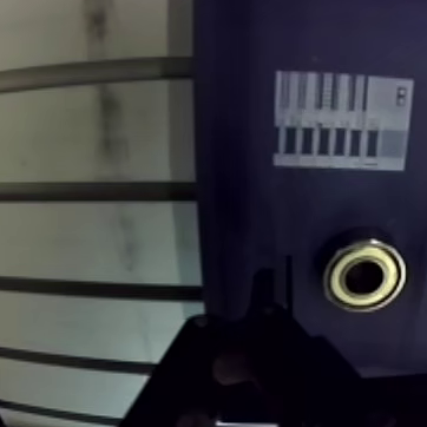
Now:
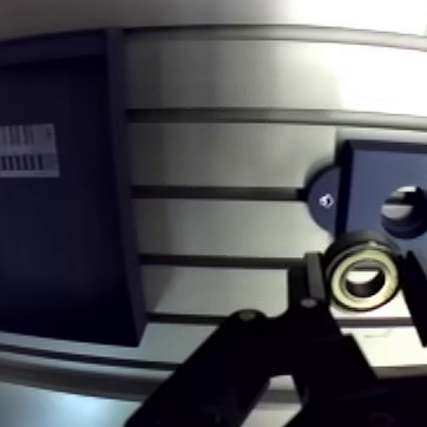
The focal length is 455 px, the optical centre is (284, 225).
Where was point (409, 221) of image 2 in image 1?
out of view
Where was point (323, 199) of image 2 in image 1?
out of view
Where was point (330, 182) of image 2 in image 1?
out of view
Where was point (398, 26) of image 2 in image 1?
out of view
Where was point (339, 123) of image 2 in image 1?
out of view
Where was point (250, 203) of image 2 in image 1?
out of view
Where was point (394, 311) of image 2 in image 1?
out of view
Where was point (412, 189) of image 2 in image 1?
out of view
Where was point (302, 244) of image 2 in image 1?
out of view
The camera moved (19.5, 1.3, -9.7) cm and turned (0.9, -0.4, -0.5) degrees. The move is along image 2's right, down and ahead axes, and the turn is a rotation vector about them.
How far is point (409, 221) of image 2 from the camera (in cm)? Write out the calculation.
Same point in image 1: out of view, so can't triangulate
Estimated depth ≈ 28.5 cm
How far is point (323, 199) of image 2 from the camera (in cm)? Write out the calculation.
Same point in image 1: out of view, so can't triangulate
Estimated depth ≈ 27.8 cm
